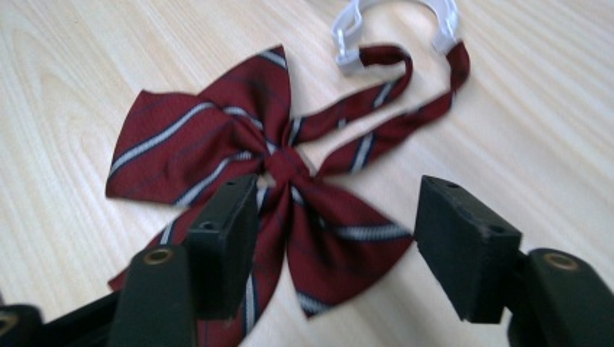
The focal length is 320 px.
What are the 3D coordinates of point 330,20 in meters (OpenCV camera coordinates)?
(0.014, -0.088, 0.179)

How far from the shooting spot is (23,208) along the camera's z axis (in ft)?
0.53

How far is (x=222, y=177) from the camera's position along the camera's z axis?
0.484ft

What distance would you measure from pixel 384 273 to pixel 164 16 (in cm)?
19.0

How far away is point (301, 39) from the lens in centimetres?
17.7

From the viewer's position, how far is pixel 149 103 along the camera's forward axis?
0.16 meters

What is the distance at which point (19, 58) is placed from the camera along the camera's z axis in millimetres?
188

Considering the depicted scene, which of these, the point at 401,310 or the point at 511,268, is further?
the point at 401,310

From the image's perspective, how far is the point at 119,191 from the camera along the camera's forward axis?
0.15m

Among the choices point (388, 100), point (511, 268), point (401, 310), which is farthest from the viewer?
point (388, 100)

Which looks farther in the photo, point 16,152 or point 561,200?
point 16,152

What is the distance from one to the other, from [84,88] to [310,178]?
0.14 meters

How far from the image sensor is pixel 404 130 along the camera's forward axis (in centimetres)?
15.1

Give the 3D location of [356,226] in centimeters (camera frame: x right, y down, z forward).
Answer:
(2.1, 2.2, 13.1)

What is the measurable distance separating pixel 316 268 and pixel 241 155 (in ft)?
0.21

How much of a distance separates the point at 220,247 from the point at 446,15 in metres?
0.18

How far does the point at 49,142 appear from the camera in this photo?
171 millimetres
